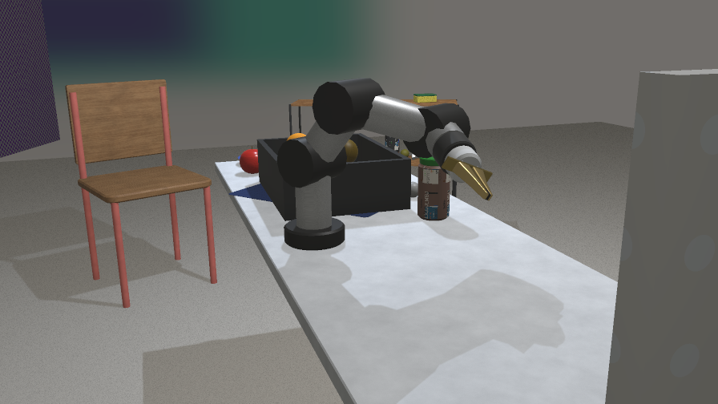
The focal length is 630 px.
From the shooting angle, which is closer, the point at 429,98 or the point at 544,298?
the point at 544,298

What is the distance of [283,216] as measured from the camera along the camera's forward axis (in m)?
1.421

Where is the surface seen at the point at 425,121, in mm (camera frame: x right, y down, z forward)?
(121, -147, 1155)

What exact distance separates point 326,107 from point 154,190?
155.9 centimetres

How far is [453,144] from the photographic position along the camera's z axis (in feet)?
3.592

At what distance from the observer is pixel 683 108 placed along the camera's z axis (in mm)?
232

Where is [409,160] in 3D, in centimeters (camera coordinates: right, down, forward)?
(11.6, -9.5, 145.6)

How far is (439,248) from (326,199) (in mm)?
239

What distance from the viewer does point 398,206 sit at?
1.478m

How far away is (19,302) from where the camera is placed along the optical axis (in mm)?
2567

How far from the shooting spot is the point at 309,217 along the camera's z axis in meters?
1.223

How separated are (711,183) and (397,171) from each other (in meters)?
1.212

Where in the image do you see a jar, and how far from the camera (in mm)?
(433, 191), 1371 mm

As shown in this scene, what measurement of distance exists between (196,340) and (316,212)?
1224mm

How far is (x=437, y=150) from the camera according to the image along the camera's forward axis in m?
1.116

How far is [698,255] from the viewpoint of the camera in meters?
0.253

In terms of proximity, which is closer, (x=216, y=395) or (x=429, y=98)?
(x=216, y=395)

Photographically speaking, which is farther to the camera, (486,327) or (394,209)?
(394,209)
